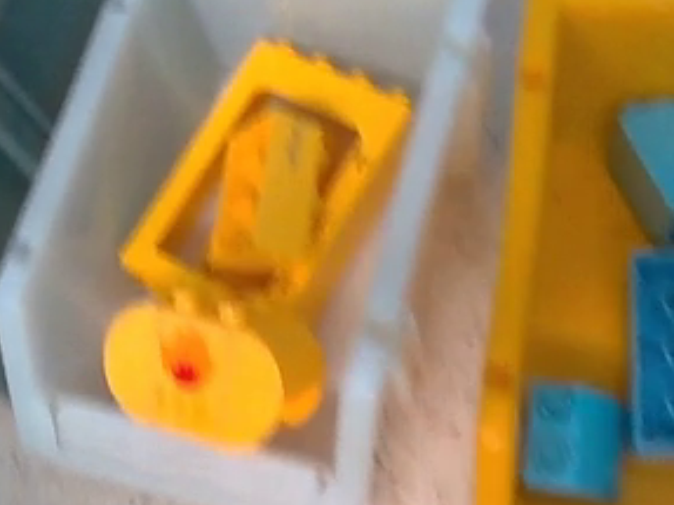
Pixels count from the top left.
What is the direct line distance between the yellow round disc located at x=207, y=369 and the point at x=297, y=353 (metres)? Answer in a sentence.
They're about 0.027 meters apart.
Distance from camera: which is greater, the point at x=600, y=250 or the point at x=585, y=400? Answer in a sentence.
I think the point at x=600, y=250.
checking depth order, the point at x=301, y=355 or the point at x=170, y=231 nearer the camera? Answer in a sentence.
The point at x=301, y=355 is the nearer one.
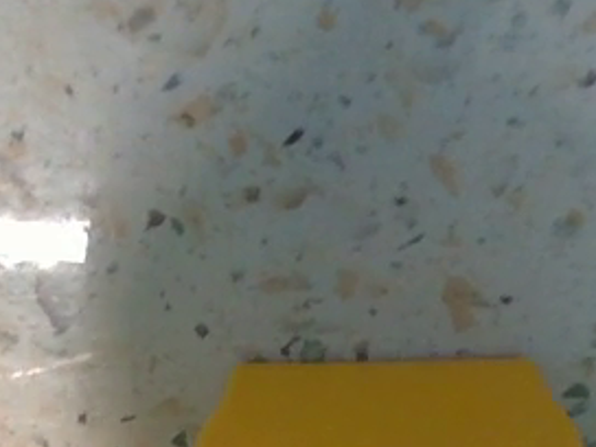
What is the direct line distance between the point at x=110, y=220 and the point at x=415, y=154 (metres)? Answer in a sentence.
They're about 0.030 meters apart.
